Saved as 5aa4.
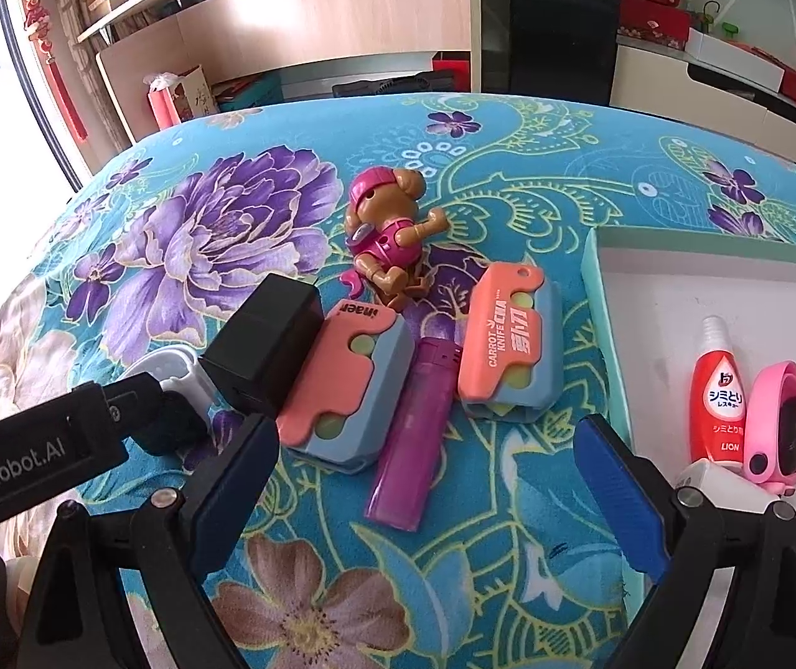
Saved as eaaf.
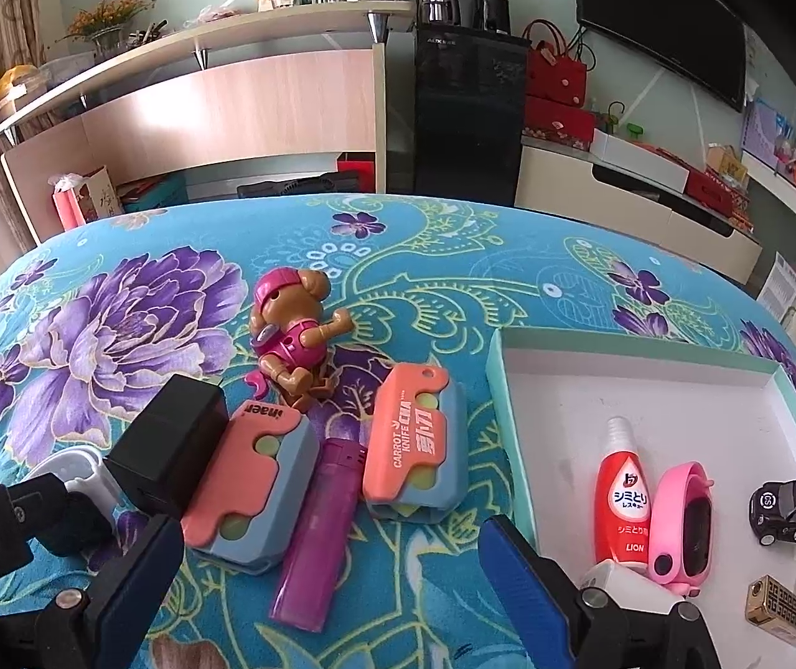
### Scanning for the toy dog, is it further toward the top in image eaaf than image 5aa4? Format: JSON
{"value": "no"}

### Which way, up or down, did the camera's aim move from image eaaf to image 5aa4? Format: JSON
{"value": "down"}

